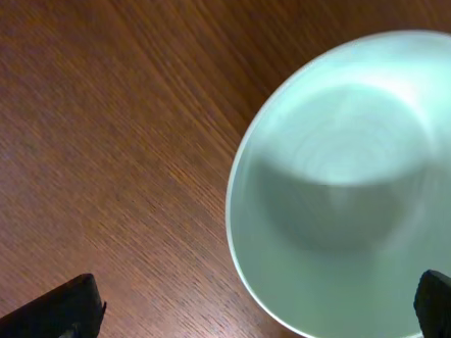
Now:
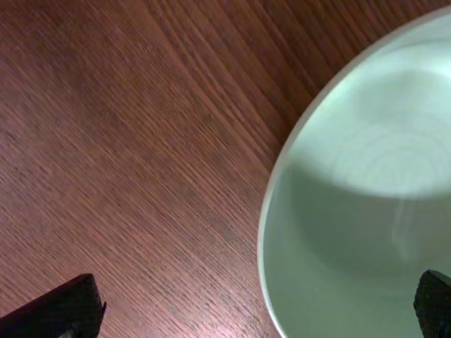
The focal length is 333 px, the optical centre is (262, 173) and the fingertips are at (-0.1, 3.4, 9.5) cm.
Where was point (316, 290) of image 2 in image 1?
[284, 264]
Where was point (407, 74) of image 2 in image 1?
[345, 86]
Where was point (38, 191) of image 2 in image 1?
[51, 190]
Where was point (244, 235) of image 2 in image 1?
[223, 222]
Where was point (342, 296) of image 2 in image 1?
[306, 269]
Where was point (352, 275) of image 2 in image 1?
[315, 251]
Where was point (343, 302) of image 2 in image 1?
[307, 274]
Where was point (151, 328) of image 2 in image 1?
[147, 306]
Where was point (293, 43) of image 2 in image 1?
[254, 65]
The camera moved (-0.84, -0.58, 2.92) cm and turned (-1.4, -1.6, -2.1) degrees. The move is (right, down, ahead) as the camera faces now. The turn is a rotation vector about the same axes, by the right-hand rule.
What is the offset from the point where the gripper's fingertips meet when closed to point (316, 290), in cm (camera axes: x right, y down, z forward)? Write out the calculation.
In image 1: (284, 264)
Lens distortion: small
Without the rotation = (284, 264) rotated by (1.4, 1.6, 2.1) degrees = (290, 256)
Parallax in y = 256 - 290 = -34 px
Pixels from centre = 256 - 173 = 83 px
Depth = (focal length · move down - pixels from centre · move ahead) / parallax = (333 · (-0.58) - 83 · 2.92) / (-34) = (-193.14 - 242.36) / (-34) = -435.5 / (-34) = 12.8 cm
Right of the camera = (x - centre x) · depth / focal length = (316 - 262) · 12.8 / 333 = 2.1 cm
Down from the camera = (y - centre y) · depth / focal length = (290 - 173) · 12.8 / 333 = 4.5 cm
Offset = (right, down, depth) - fingertips = (2.1, 4.5, 12.8) - (-0.1, 3.4, 9.5) = (2.2, 1.1, 3.3) cm
Is that point where the fingertips would close? no
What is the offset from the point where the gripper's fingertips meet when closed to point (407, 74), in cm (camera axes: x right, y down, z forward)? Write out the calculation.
In image 1: (345, 86)
Lens distortion: small
Without the rotation = (345, 86) rotated by (1.4, 1.6, 2.1) degrees = (359, 80)
Parallax in x = 359 - 407 = -48 px
Pixels from centre = 359 - 262 = 97 px
Depth = (focal length · move right - pixels from centre · move ahead) / parallax = (333 · (-0.84) - 97 · 2.92) / (-48) = (-279.72 - 283.24) / (-48) = -562.96 / (-48) = 11.7 cm
Right of the camera = (x - centre x) · depth / focal length = (407 - 262) · 11.7 / 333 = 5.1 cm
Down from the camera = (y - centre y) · depth / focal length = (74 - 173) · 11.7 / 333 = -3.5 cm
Offset = (right, down, depth) - fingertips = (5.1, -3.5, 11.7) - (-0.1, 3.4, 9.5) = (5.2, -6.9, 2.2) cm
Is that point where the fingertips would close? no
